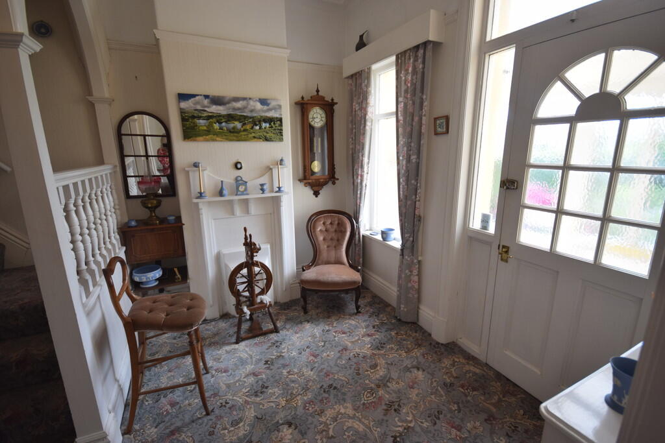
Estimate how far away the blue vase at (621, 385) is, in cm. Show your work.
Endpoints: (625, 356), (611, 409)
True span: about 14.8 cm
Span in the image = sqrt((625 - 611)^2 + (409 - 356)^2) = 55 px
Focal length: about 300 px
Distance = focal length * true span / span in the image = 300 * 14.8 / 55 = 80.7 cm
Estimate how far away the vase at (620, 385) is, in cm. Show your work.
Endpoints: (625, 357), (611, 409)
True span: about 14.8 cm
Span in the image = sqrt((625 - 611)^2 + (409 - 357)^2) = 54 px
Distance = focal length * true span / span in the image = 300 * 14.8 / 54 = 82.2 cm
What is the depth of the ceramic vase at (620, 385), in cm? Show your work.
Endpoints: (625, 357), (611, 409)
True span: about 14.8 cm
Span in the image = sqrt((625 - 611)^2 + (409 - 357)^2) = 54 px
Distance = focal length * true span / span in the image = 300 * 14.8 / 54 = 82.2 cm
